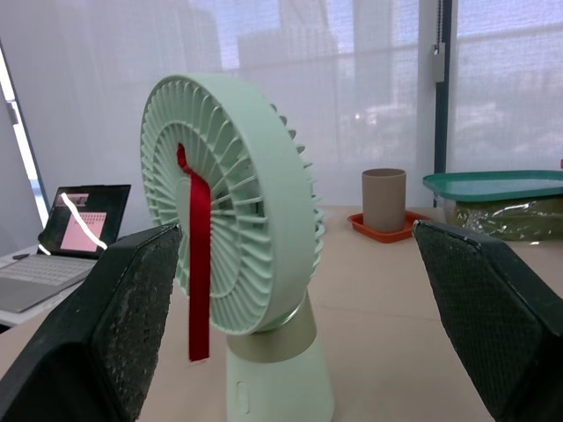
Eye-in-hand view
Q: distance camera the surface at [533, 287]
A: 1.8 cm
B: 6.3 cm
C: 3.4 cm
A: B
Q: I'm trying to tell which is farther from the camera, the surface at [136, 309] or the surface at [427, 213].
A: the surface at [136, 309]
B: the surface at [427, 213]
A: B
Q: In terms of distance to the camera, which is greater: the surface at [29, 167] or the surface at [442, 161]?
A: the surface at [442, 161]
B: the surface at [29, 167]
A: B
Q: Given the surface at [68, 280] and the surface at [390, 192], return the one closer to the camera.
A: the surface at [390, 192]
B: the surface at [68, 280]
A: A
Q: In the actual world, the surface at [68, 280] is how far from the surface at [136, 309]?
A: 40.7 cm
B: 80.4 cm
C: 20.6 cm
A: B
